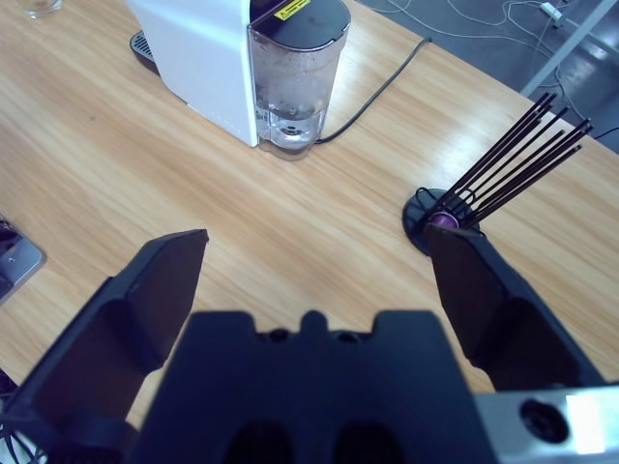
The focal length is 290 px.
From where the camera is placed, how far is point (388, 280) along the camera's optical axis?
0.370m

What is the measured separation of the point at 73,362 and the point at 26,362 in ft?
1.145

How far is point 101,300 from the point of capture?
0.222 ft

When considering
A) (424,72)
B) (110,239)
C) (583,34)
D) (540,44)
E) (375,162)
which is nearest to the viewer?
(110,239)

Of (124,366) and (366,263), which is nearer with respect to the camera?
(124,366)

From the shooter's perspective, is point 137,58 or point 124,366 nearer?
point 124,366

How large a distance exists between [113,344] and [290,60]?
28.4cm

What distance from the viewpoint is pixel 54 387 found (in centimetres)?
5.2

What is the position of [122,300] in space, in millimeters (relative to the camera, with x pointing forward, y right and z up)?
(69, -47, -13)

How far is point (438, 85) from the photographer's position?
514 millimetres

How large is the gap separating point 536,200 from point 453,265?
464 millimetres

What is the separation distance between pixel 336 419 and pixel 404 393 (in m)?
0.011

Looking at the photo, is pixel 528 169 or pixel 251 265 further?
pixel 251 265

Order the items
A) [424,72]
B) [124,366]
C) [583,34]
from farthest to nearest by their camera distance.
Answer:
[583,34] → [424,72] → [124,366]

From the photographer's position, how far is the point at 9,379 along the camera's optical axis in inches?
11.16

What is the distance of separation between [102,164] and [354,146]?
0.351m

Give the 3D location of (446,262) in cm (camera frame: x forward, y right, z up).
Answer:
(10.4, 4.7, -0.6)

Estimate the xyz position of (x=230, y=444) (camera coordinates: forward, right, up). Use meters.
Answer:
(0.039, -0.012, -0.027)

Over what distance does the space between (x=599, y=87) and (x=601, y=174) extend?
215.8cm

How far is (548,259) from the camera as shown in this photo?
0.412 m

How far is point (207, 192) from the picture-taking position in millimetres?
382

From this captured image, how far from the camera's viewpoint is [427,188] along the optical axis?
43.1cm

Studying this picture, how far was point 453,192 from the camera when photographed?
1.219 ft
